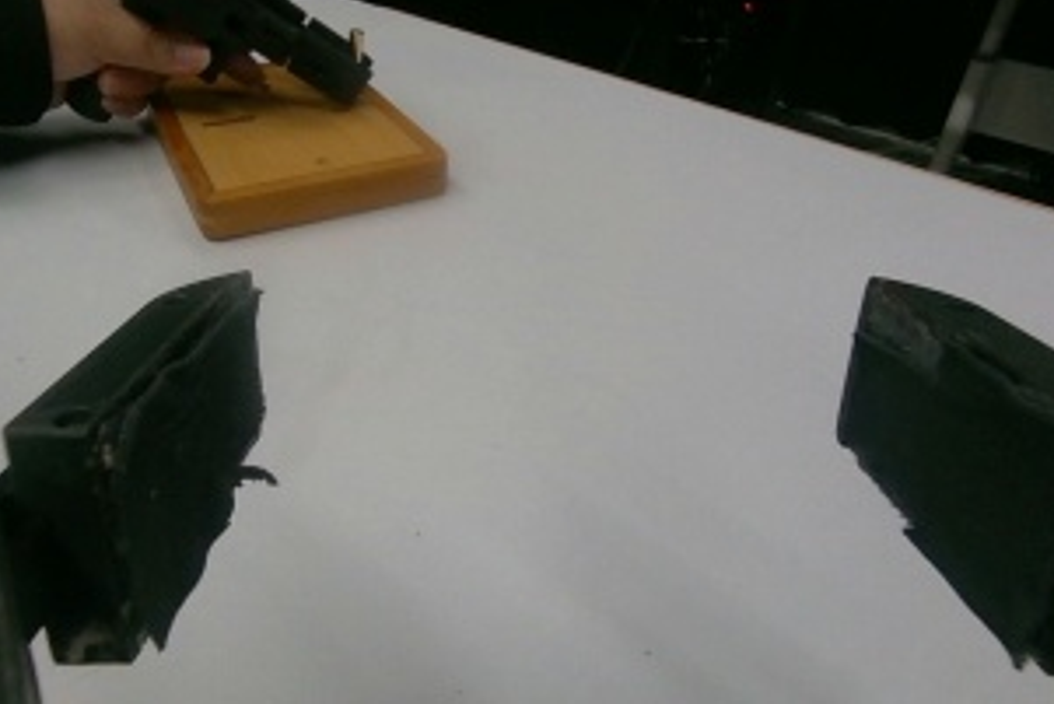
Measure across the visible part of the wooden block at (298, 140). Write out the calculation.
True size ≈ 12.3 cm
Opposite edges: (172, 165), (412, 119)
Size in pixels = √((412 − 172)² + (165 − 119)²) = 244 px
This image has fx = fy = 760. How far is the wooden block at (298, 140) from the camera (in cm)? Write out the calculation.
Depth = focal length × true size ÷ size in pixels = 760 × 12.3 ÷ 244 = 38.3 cm
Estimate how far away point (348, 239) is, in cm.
34.3
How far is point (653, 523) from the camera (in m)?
0.22
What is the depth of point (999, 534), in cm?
7.4
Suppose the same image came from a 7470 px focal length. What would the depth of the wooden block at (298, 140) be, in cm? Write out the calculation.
Depth = focal length × true size ÷ size in pixels = 7470 × 12.3 ÷ 244 = 376.6 cm
